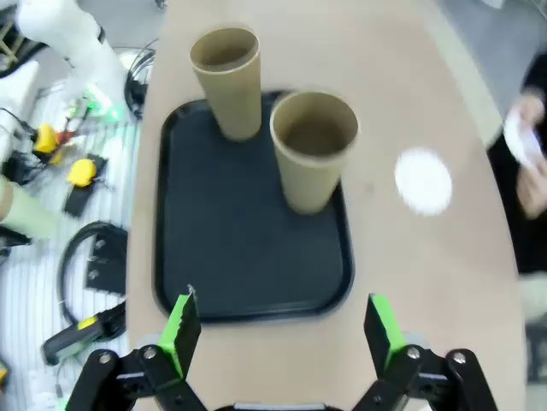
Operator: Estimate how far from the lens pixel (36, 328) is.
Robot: 51.4cm
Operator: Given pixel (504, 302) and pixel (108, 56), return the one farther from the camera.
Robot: pixel (108, 56)
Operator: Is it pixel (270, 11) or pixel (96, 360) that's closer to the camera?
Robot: pixel (96, 360)
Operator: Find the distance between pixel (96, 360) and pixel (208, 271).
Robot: 31.7cm
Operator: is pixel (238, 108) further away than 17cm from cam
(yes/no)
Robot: yes
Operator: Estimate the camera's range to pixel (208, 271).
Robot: 40.2cm
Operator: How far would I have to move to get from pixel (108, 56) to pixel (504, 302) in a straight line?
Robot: 90.2cm
